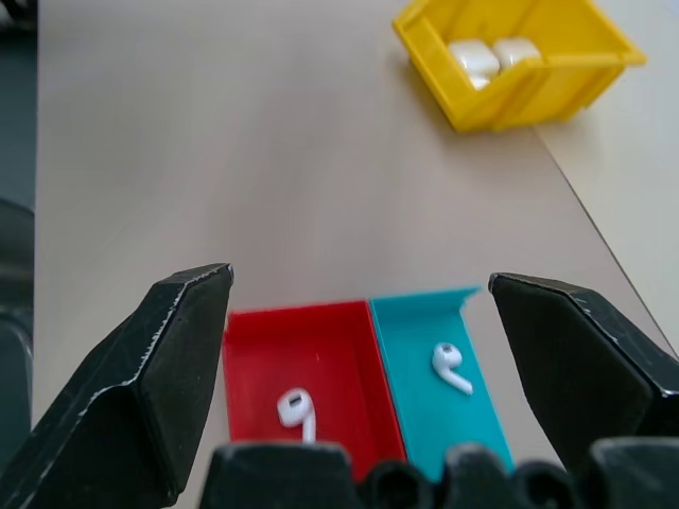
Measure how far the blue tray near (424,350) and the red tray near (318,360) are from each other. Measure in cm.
They're about 6.5 centimetres apart.

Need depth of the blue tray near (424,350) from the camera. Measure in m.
0.246 metres.

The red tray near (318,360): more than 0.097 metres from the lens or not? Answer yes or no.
Yes.

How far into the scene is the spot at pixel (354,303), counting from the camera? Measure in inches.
It's about 8.5 inches away.

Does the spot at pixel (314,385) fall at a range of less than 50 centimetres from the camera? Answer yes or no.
Yes.

